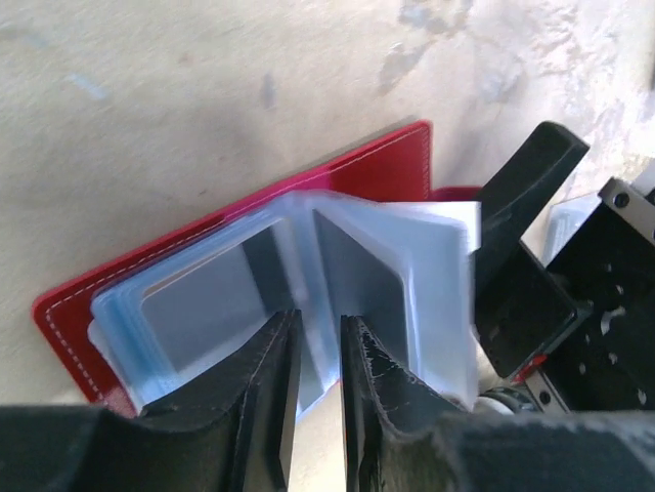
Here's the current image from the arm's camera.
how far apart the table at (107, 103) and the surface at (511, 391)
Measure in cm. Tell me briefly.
Roughly 31.9 centimetres.

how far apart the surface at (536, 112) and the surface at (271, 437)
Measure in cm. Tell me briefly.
Roughly 26.9 centimetres.

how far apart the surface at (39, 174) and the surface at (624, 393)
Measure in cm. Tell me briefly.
Roughly 19.8 centimetres.

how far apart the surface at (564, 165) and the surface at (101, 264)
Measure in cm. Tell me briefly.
Roughly 16.4 centimetres.

